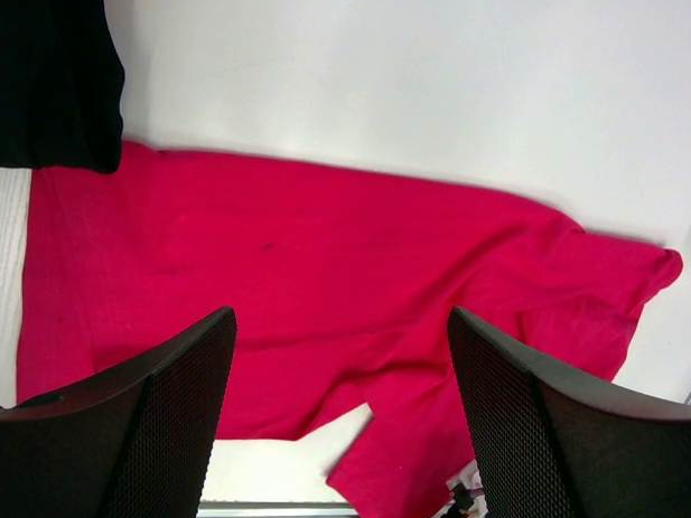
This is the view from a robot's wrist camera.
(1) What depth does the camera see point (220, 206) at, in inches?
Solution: 13.6 in
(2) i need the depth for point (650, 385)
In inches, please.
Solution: 24.0 in
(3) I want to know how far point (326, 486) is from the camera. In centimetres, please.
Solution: 48.3 cm
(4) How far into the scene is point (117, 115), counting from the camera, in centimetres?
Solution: 27.7 cm
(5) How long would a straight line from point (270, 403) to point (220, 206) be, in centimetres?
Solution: 19.7 cm
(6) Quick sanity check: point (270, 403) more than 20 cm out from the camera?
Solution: Yes
